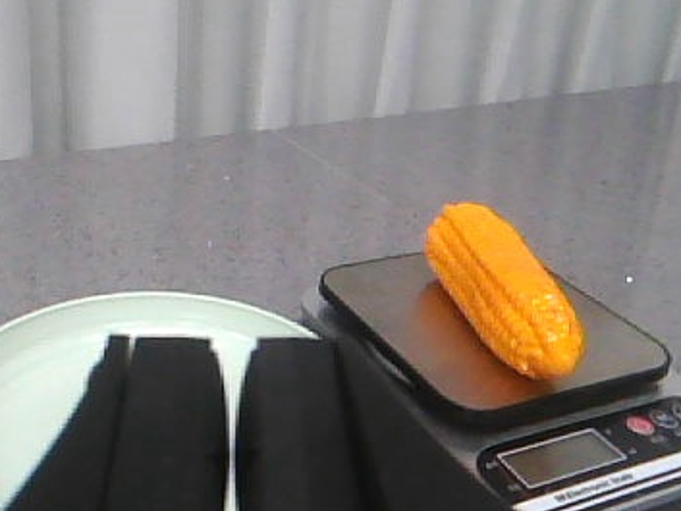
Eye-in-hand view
Operator: Can you tell me which is farther away, the spot at (x=444, y=66) or the spot at (x=548, y=500)?
Robot: spot at (x=444, y=66)
Operator: Can you tell me which is farther away, the spot at (x=35, y=56) or the spot at (x=166, y=299)?
Robot: spot at (x=35, y=56)
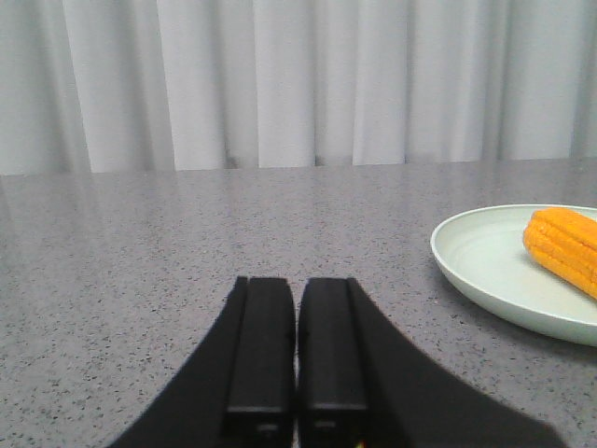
Operator: Can you tell me which is farther away, the spot at (x=290, y=156) or the spot at (x=161, y=410)?
Robot: spot at (x=290, y=156)
Operator: Can you tell me which is farther away, the spot at (x=404, y=366) or the spot at (x=58, y=77)?
Robot: spot at (x=58, y=77)
